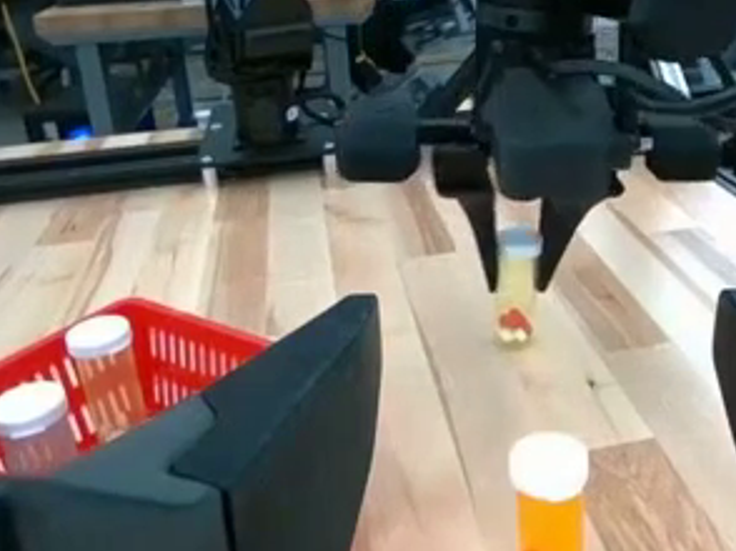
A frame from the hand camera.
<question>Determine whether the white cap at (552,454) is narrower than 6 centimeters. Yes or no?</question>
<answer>yes</answer>
